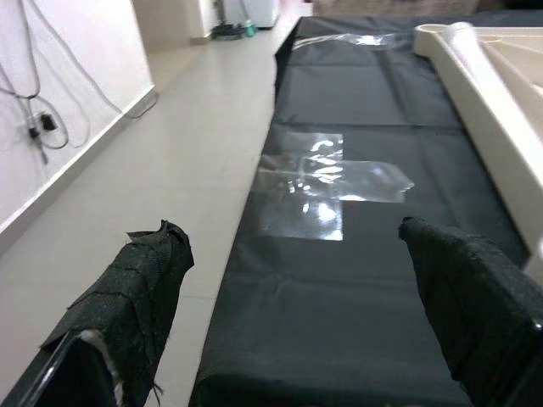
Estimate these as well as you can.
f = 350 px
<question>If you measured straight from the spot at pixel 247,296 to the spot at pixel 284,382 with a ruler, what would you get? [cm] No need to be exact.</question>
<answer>5 centimeters</answer>
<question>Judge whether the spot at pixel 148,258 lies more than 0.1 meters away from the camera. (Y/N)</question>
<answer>N</answer>
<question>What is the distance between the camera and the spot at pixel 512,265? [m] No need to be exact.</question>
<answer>0.07 meters</answer>
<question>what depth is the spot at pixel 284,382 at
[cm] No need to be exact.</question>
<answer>15 centimeters</answer>
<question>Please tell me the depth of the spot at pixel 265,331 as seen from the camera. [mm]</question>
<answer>172 millimeters</answer>
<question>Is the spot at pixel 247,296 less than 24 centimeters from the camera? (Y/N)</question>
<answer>Y</answer>
